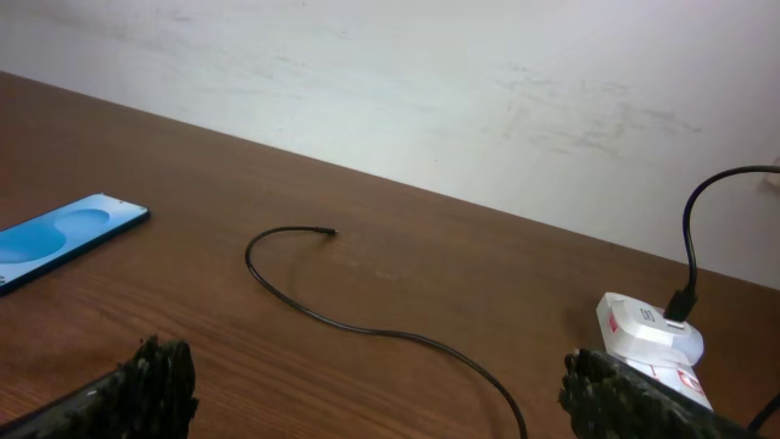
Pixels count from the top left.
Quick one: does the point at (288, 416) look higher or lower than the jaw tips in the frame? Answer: lower
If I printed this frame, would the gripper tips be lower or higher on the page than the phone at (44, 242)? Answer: lower
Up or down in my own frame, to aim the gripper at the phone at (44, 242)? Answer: down
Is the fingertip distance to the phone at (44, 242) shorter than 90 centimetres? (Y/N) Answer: Y
